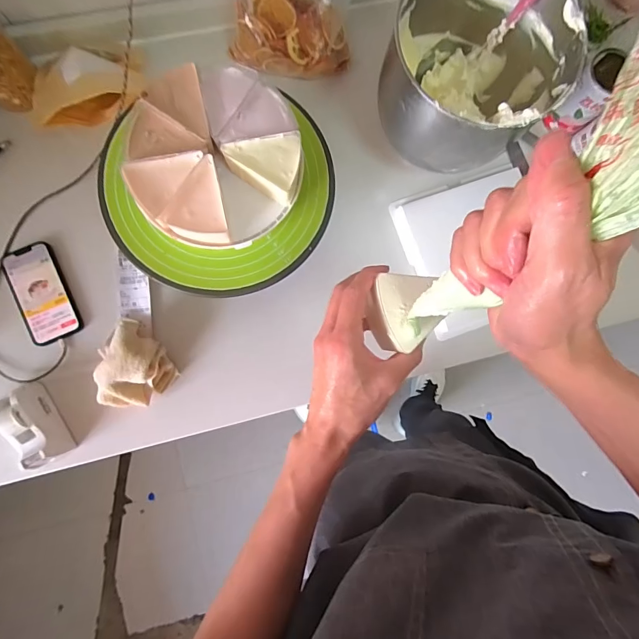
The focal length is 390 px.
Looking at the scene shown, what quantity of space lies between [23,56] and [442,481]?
0.80m

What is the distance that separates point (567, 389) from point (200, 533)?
1.40m

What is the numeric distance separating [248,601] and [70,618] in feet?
5.02

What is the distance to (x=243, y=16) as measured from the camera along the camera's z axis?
557 millimetres

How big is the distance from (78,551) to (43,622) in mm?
220

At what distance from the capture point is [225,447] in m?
1.32

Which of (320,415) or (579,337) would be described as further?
(320,415)

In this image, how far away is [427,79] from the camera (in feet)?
1.95

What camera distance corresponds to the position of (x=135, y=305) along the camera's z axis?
0.60 meters

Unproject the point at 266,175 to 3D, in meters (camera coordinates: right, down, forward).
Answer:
(-0.060, -0.164, 0.441)

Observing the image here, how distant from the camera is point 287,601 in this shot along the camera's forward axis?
1.003ft

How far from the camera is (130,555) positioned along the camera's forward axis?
128.6cm

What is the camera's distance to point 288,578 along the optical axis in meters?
0.31

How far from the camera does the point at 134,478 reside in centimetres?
131.1

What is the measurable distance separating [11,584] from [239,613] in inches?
57.62

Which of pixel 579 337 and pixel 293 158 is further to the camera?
pixel 293 158

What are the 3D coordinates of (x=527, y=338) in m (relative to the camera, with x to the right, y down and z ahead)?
(0.119, 0.011, 0.222)

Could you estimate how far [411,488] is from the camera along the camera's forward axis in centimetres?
38.6

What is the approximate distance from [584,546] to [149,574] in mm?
1454

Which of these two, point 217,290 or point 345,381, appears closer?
point 345,381

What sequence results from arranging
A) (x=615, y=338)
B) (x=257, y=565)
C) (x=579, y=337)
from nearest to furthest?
(x=579, y=337)
(x=257, y=565)
(x=615, y=338)

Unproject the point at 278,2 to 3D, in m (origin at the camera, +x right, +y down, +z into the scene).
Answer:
(-0.059, -0.455, 0.559)

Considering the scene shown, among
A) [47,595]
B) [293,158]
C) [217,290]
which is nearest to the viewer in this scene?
[293,158]
